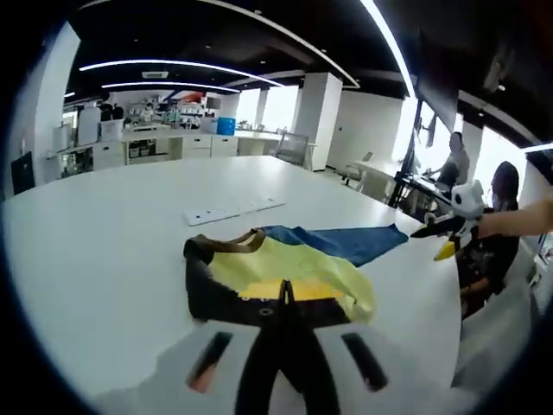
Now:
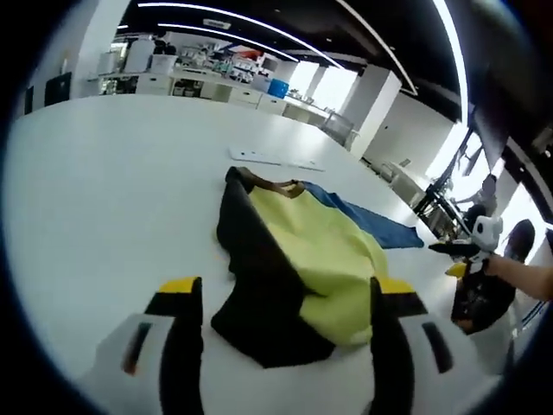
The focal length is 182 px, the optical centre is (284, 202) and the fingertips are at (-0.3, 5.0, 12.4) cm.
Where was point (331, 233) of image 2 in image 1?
[302, 270]
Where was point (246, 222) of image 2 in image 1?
[211, 295]
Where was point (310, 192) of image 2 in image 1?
[272, 237]
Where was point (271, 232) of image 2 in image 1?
[237, 295]
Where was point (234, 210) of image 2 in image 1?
[198, 286]
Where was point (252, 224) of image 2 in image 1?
[217, 295]
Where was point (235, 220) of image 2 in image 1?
[201, 296]
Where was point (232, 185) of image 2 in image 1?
[191, 261]
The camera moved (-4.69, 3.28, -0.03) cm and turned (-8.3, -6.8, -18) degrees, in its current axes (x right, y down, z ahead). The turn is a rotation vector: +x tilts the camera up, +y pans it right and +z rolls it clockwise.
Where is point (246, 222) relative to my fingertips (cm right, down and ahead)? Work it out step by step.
Match in image 1: (211, 295)
Lens distortion: too large to triangulate
Estimated depth ≈ 21.2 cm
Right of the camera = (x - centre x) × depth / focal length = (246 - 284) × 21.2 / 182 = -4.4 cm
Down from the camera = (y - centre y) × depth / focal length = (222 - 202) × 21.2 / 182 = 2.3 cm
From the fingertips = (right, down, depth) - fingertips = (-4.4, 2.3, 21.2) - (-0.3, 5.0, 12.4) = (-4.1, -2.7, 8.8) cm
Between the fingers? no
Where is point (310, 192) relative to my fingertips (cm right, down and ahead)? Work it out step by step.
Match in image 1: (272, 237)
Lens distortion: small
With the camera's turn undone = (272, 237) rotated by (8.3, 6.8, 18) degrees = (287, 209)
Shift in x = 287 - 310 = -23 px
Pixels from centre = 287 - 284 = 3 px
Depth = (focal length × move right - pixels from centre × move ahead) / shift = (182 × (-4.69) - 3 × (-0.03)) / (-23) = (-853.58 - (-0.09)) / (-23) = -853.49 / (-23) = 37.1 cm
Right of the camera = (x - centre x) × depth / focal length = (310 - 284) × 37.1 / 182 = 5.3 cm
Down from the camera = (y - centre y) × depth / focal length = (192 - 202) × 37.1 / 182 = -2.0 cm
From the fingertips = (right, down, depth) - fingertips = (5.3, -2.0, 37.1) - (-0.3, 5.0, 12.4) = (5.6, -7.0, 24.7) cm
Between the fingers? no
